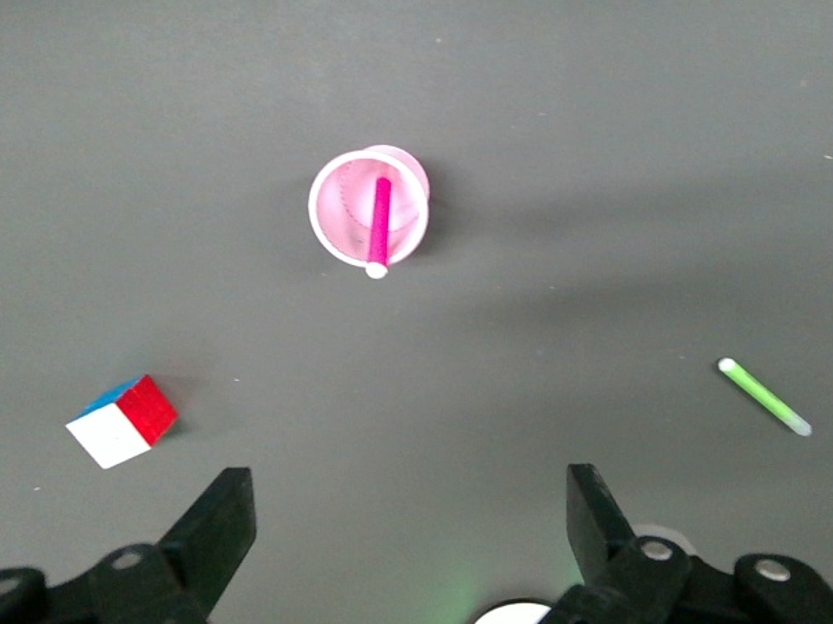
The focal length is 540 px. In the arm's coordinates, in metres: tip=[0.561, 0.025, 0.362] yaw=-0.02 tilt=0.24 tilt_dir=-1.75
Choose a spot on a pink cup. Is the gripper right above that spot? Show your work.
Pink cup: at (346, 203)
Where the gripper would land: (449, 240)
Gap right in the picture ≈ -0.095 m
Gap up in the picture ≈ 0.038 m
Picture right, in the arm's axes = (cos(yaw), sin(yaw)) = (cos(-0.02), sin(-0.02)) = (1.000, -0.020)
Picture up, in the arm's axes = (-sin(yaw), cos(yaw)) = (0.020, 1.000)
Move = gap right * picture right + gap up * picture up = -0.095 * (1.000, -0.020) + 0.038 * (0.020, 1.000) = (-0.094, 0.040) m
Goal = tip + move = (0.561, 0.025) + (-0.094, 0.040) = (0.467, 0.065) m
Length of the move = sqrt((-0.094)^2 + 0.040^2) = 0.102 m
Lined up (within 0.02 m)? 0.102 >= 0.02, so no
